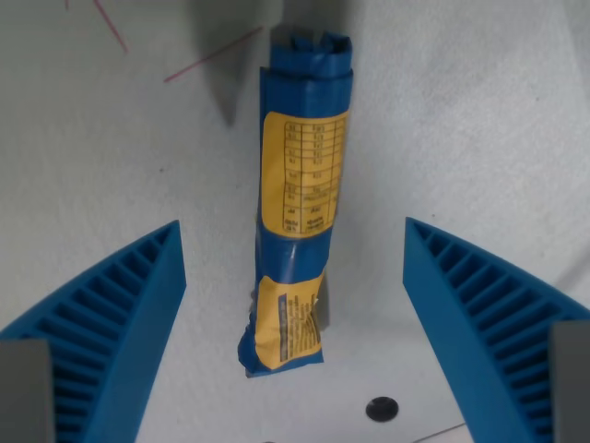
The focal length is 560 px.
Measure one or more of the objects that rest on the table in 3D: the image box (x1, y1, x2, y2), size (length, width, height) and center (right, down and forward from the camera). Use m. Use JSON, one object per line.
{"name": "blue plastic wrapper tube", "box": [238, 33, 353, 376], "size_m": [0.148, 0.035, 0.036], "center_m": [-0.001, -0.001, 0.237]}

